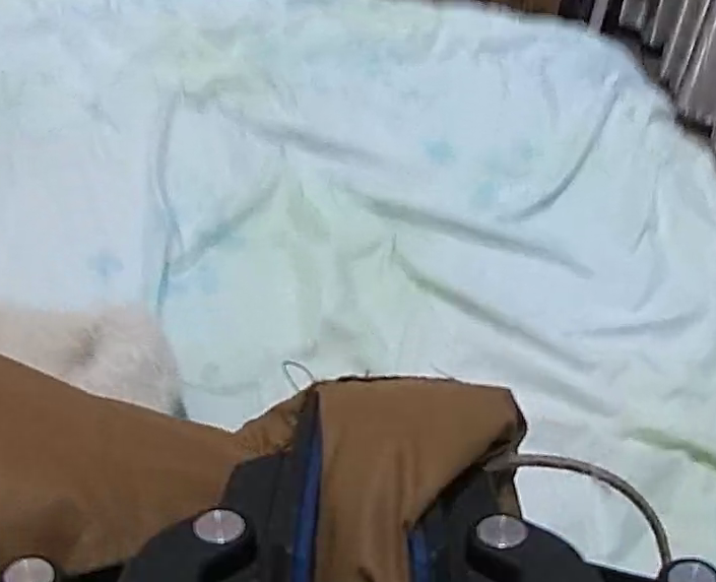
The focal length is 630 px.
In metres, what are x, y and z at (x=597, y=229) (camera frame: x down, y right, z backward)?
(-0.049, 0.197, -0.483)

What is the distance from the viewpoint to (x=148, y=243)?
449 millimetres

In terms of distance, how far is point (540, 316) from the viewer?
16.06 inches

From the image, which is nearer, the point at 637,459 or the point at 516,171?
the point at 637,459

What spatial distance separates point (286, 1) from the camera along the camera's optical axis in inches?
27.93

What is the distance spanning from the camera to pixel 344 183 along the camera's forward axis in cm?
50.2

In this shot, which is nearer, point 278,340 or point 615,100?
point 278,340

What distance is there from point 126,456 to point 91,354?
220 millimetres

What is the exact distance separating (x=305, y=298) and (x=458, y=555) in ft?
1.127

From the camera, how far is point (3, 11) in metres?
0.664

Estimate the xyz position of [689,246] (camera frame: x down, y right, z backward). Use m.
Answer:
(-0.035, 0.284, -0.480)

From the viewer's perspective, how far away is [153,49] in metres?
0.629

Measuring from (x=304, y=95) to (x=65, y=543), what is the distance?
1.767 feet

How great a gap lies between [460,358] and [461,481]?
0.955 ft

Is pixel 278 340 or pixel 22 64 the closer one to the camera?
pixel 278 340

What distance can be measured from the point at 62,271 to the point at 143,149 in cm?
15.1

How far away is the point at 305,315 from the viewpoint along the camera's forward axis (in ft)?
1.335

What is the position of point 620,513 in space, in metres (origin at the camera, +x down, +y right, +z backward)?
(0.128, 0.148, -0.316)

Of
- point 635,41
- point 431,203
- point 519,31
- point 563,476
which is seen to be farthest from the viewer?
point 635,41

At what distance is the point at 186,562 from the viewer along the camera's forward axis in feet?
0.224

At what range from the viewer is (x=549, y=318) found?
1.342 feet

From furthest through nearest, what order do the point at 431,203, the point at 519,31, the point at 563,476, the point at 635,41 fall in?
the point at 635,41 → the point at 519,31 → the point at 431,203 → the point at 563,476
